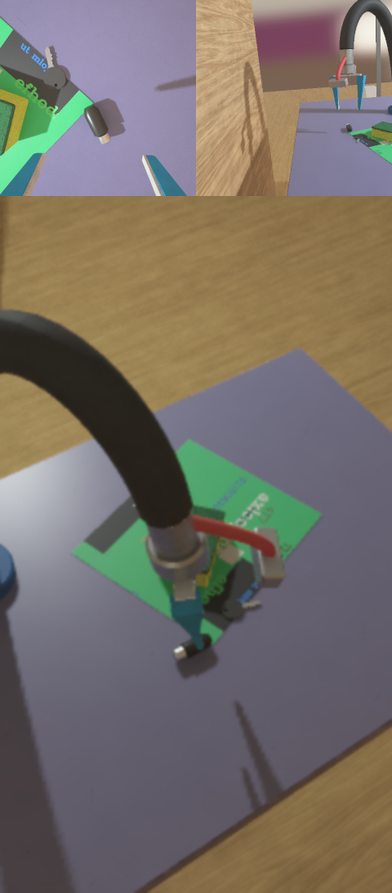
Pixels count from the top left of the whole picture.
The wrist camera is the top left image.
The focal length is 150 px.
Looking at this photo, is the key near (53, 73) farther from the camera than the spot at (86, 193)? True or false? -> False
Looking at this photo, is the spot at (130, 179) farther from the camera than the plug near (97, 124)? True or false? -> True
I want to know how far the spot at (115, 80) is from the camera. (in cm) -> Roughly 17.5 cm
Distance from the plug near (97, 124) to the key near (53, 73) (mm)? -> Roughly 79 mm
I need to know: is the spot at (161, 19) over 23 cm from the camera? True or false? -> False
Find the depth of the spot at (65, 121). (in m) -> Roughly 0.185 m
